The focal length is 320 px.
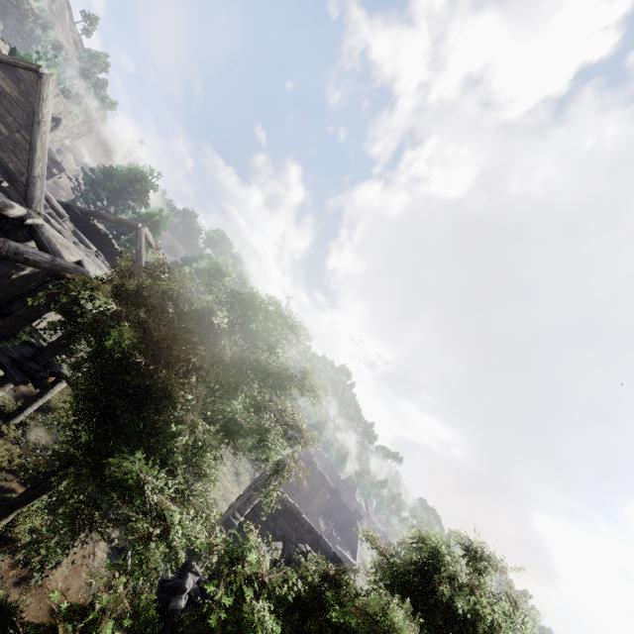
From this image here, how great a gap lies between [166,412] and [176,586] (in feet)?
29.2

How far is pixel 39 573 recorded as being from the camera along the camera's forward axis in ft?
27.1

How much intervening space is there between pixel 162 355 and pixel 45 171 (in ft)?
23.8

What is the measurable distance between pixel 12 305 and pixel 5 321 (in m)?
2.94

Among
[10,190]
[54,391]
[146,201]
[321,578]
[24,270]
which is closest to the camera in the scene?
[321,578]

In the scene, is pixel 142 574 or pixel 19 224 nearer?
pixel 142 574

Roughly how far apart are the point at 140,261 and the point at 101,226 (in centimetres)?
3933

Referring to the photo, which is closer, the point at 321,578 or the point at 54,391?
the point at 321,578

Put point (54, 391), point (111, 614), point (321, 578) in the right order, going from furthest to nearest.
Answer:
point (54, 391) → point (321, 578) → point (111, 614)

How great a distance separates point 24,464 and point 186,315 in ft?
24.5

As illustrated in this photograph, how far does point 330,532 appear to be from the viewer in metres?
43.5

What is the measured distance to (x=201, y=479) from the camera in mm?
9070

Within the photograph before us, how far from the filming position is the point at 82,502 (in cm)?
645

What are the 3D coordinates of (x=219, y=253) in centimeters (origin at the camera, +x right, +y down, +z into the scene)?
(-1257, -823, 4084)

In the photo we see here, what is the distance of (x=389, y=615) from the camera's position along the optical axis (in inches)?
121

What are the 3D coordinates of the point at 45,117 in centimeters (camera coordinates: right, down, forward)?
(-869, -638, 1013)

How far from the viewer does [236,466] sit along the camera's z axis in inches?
1226

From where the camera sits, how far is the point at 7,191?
910 cm

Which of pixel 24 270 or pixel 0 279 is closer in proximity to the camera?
pixel 0 279

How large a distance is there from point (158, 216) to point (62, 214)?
13394 mm

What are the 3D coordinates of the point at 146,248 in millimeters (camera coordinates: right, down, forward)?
(-14967, -6030, 27766)

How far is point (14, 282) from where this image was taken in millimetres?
9945

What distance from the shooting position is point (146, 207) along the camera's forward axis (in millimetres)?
36000
